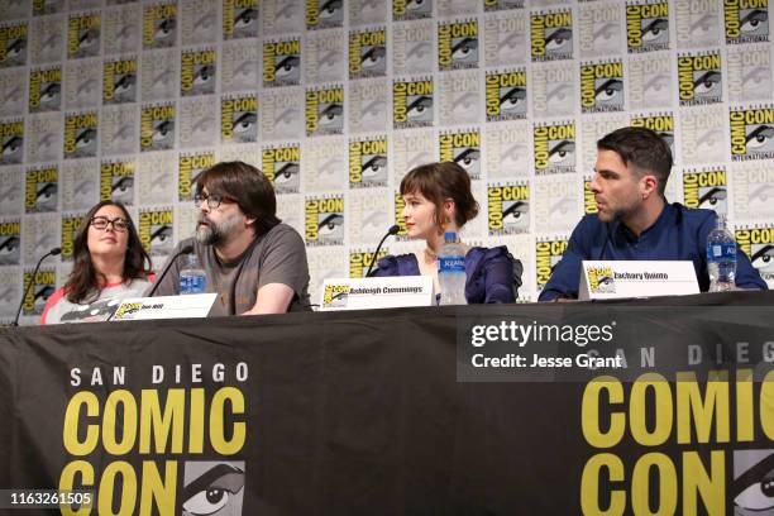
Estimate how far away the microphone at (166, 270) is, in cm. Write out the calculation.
Edges: (191, 244), (146, 295)
Real size across the view ≈ 21.8 cm
Size in pixels = √((191 - 146)² + (295 - 244)²) = 68 px
Focal length ≈ 980 px
Distance from the camera = focal length · real size / size in pixels = 980 · 21.8 / 68 = 314.2 cm
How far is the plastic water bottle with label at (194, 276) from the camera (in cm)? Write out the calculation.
Edges: (192, 253), (192, 294)
Real size across the view ≈ 12.5 cm
Size in pixels = 294 - 253 = 41 px
Distance from the camera = focal length · real size / size in pixels = 980 · 12.5 / 41 = 298.8 cm
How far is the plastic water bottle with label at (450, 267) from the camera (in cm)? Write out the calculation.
Edges: (450, 230), (453, 305)
Real size across the view ≈ 20.4 cm
Size in pixels = √((453 - 450)² + (305 - 230)²) = 75 px
Distance from the camera = focal length · real size / size in pixels = 980 · 20.4 / 75 = 266.6 cm
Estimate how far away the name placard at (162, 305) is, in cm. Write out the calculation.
Edges: (115, 310), (213, 305)
Real size across the view ≈ 24.6 cm
Size in pixels = √((213 - 115)² + (310 - 305)²) = 98 px
Distance from the camera = focal length · real size / size in pixels = 980 · 24.6 / 98 = 246.0 cm
